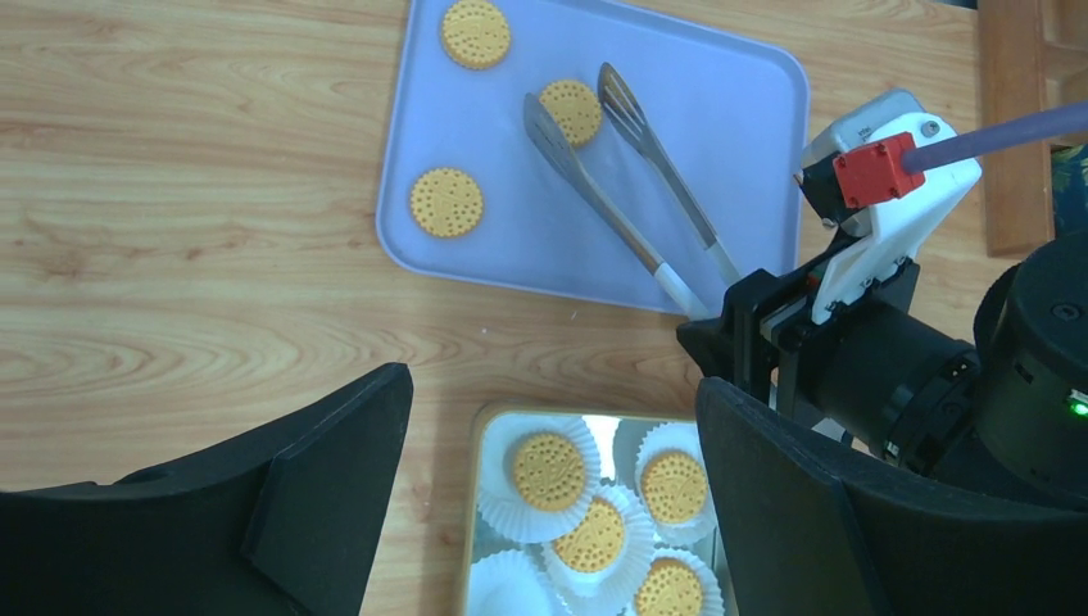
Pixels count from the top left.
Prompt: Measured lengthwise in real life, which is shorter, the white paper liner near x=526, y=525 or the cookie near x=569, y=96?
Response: cookie

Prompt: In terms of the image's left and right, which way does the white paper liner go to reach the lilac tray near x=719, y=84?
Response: right

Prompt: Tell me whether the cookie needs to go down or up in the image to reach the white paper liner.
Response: down

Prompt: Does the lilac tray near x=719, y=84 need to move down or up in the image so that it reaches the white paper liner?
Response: down

